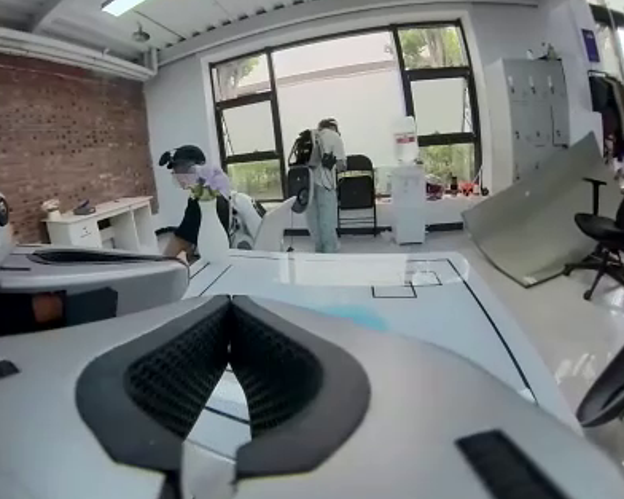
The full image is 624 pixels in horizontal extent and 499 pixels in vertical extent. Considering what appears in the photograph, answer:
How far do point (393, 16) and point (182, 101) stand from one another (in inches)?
120.40

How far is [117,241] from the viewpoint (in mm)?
2375

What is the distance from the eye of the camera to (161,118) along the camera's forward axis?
2.70m

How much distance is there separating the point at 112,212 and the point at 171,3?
238.3 centimetres

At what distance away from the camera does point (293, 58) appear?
8.518 ft

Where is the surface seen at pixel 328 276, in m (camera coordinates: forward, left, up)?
(0.673, -0.044, -0.071)

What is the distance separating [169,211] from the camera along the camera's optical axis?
324.5 centimetres

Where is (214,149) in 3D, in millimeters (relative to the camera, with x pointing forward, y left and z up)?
(2947, 1327, 1376)

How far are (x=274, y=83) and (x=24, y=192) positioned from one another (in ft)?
10.82

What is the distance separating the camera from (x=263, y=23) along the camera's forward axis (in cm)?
204.8

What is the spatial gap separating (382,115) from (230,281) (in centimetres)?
305.1

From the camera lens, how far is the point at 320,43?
2501 mm

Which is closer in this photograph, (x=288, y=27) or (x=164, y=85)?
(x=288, y=27)

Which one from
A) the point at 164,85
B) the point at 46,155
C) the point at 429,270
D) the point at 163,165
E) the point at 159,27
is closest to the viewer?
the point at 429,270

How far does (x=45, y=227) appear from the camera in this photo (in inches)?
59.44

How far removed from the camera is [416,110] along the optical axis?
2.79m

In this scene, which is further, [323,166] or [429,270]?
[323,166]

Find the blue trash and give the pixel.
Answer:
(373, 318)
